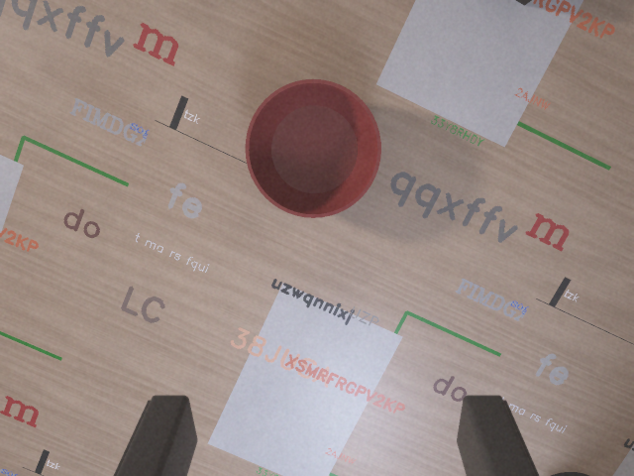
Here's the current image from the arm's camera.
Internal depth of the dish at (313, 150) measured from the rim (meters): 0.04
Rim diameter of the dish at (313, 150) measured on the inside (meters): 0.10
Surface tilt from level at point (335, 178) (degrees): 0
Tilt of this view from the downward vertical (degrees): 11
